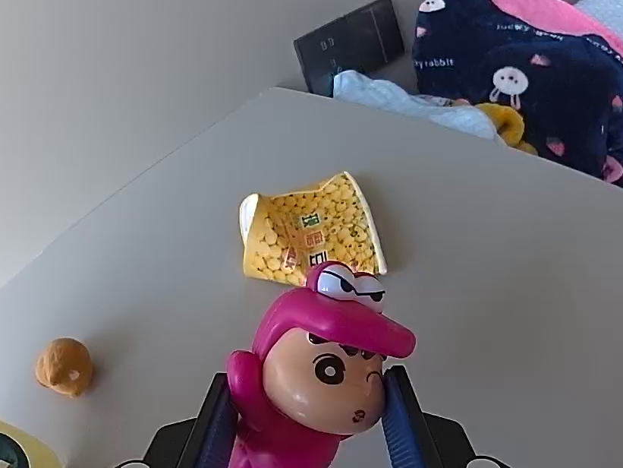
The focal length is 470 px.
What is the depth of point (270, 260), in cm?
26.2
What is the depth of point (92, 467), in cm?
22.6
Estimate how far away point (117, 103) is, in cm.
39.7
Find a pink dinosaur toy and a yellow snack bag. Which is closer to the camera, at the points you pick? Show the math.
Pink dinosaur toy: at (307, 386), depth: about 10.2 cm
Yellow snack bag: at (303, 228), depth: about 29.3 cm
Depths: 10.2 < 29.3
Closer to the camera: pink dinosaur toy
